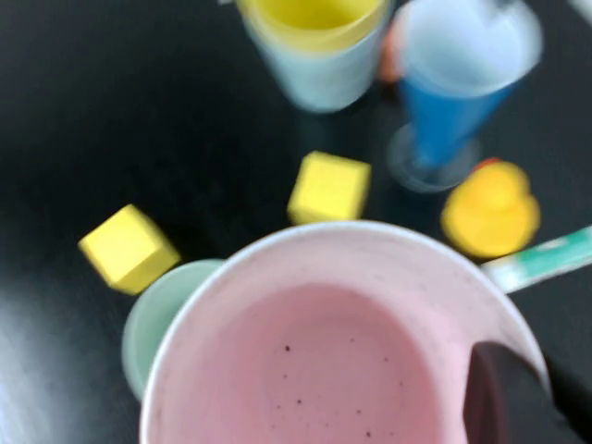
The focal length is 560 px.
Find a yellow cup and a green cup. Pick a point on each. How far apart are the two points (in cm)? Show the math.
Yellow cup: at (307, 25), depth ≈ 37.9 cm
Green cup: at (153, 314), depth ≈ 36.7 cm
Offset in the image plane ≈ 21.8 cm
Depth offset = 37.9 − 36.7 = 1.2 cm
Distance = √(offset in the image plane² + depth offset²) = √(21.8² + 1.2²) = 21.8 cm
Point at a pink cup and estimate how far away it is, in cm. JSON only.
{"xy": [334, 332], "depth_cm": 18.3}
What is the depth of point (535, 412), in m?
0.087
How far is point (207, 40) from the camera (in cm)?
43.0
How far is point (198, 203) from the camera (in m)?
0.393
